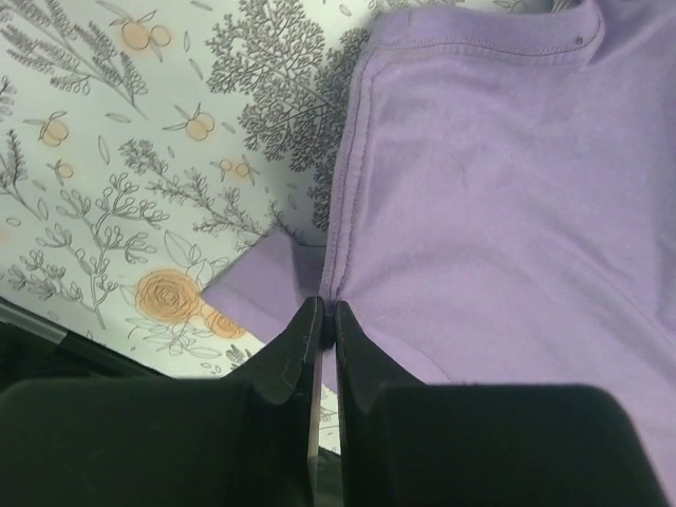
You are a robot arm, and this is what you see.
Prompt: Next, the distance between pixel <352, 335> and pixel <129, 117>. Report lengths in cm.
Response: 16.8cm

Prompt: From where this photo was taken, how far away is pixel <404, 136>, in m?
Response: 0.211m

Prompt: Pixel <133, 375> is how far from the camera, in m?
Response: 0.275m

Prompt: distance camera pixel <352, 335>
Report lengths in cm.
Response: 10.4cm

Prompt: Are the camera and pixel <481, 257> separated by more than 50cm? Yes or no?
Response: no

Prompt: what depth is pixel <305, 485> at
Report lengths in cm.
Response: 7.3cm

